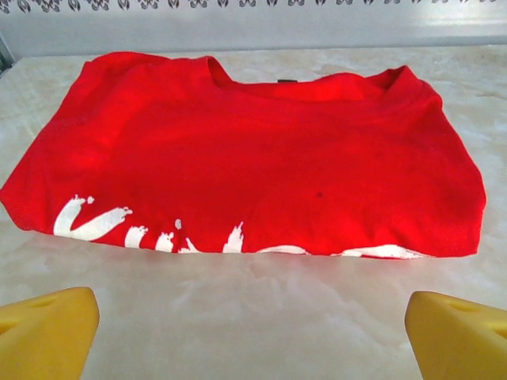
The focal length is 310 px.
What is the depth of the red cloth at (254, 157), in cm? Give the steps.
Real span ≈ 25.3 cm
Edge pixels: (31, 146), (476, 168)
Apparent span = √((476 − 31)² + (168 − 146)²) = 446 px
Distance = focal length × real span / apparent span = 310 × 25.3 / 446 = 17.6 cm
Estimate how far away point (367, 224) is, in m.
0.159
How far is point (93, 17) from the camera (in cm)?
38.1
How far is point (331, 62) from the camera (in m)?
0.352
